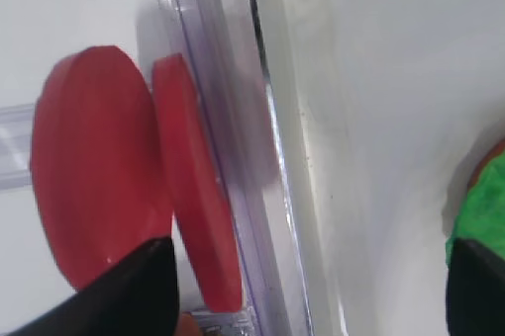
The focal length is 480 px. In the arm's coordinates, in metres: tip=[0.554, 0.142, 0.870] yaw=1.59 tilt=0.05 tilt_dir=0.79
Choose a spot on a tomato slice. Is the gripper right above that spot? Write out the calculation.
Tomato slice: pixel (200, 202)
Going straight down, the gripper lands at: (302, 130)
Gap right in the picture: about -0.028 m
Gap up in the picture: about 0.015 m (measured parallel to the ground, though from here the point appears below the landing spot)
Picture right, in the arm's axes = (cos(yaw), sin(yaw)) = (cos(1.59), sin(1.59)) = (-0.019, 1.000)
Picture up, in the arm's axes = (-sin(yaw), cos(yaw)) = (-1.000, -0.019)
Move = gap right * picture right + gap up * picture up = -0.028 * (-0.019, 1.000) + 0.015 * (-1.000, -0.019) = (-0.014, -0.028) m
New position = tip + move = (0.554, 0.142) + (-0.014, -0.028) = (0.540, 0.114) m
Length of the move = sqrt((-0.014)^2 + (-0.028)^2) = 0.031 m
Lined up (within 0.02 m)? 0.031 >= 0.02, so no
